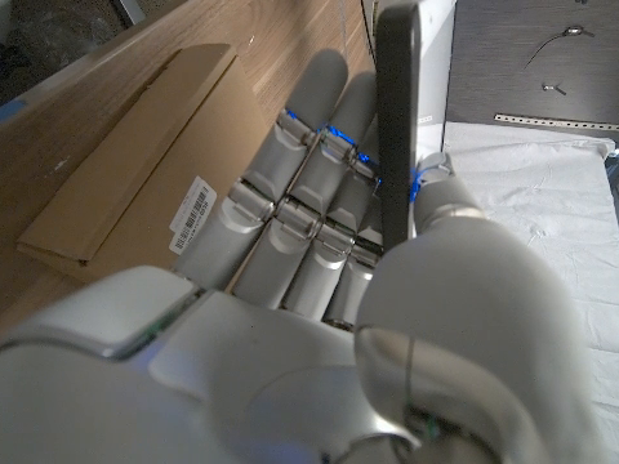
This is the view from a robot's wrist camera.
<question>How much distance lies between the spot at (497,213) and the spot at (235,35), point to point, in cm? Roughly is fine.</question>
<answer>Around 93 cm.</answer>
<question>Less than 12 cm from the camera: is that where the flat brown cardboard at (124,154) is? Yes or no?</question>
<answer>No.</answer>
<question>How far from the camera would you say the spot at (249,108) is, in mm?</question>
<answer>Around 322 mm.</answer>
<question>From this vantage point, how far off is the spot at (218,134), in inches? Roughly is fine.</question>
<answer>Around 11 in.</answer>
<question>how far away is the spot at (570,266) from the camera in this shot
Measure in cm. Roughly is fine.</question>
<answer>Around 76 cm.</answer>
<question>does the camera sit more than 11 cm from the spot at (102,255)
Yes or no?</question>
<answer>Yes.</answer>
